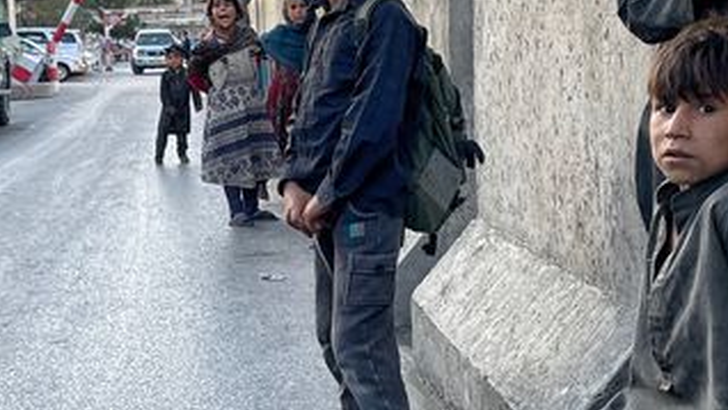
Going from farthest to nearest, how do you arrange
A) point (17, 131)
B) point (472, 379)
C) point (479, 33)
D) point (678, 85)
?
point (17, 131) > point (479, 33) > point (472, 379) > point (678, 85)

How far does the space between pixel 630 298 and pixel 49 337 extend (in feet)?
9.85

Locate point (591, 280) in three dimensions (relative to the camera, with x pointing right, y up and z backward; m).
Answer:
(0.63, -0.21, -3.10)

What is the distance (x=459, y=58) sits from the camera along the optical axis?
4.79 metres

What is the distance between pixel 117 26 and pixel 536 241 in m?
64.2

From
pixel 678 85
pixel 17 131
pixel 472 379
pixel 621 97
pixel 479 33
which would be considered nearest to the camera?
pixel 678 85

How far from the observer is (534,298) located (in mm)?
3385

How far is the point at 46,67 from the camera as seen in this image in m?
27.0

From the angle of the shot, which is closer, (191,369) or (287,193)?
(287,193)

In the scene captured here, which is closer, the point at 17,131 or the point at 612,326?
the point at 612,326

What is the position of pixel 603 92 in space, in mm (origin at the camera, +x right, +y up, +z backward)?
(637, 302, -2920)

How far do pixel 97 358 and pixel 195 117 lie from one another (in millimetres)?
12160

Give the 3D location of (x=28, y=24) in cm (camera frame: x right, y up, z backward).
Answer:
(-1809, 975, -5764)

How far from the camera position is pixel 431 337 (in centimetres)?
406

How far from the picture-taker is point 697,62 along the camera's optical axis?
1.85 meters

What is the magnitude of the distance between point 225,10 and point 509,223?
3618 mm

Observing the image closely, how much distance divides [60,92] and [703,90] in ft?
84.8

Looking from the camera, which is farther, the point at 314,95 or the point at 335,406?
the point at 335,406

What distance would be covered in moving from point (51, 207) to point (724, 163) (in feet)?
24.2

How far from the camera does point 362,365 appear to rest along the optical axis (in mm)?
2959

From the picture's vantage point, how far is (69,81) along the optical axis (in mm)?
33465

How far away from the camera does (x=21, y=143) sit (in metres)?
13.7

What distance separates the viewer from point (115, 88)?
88.6 ft
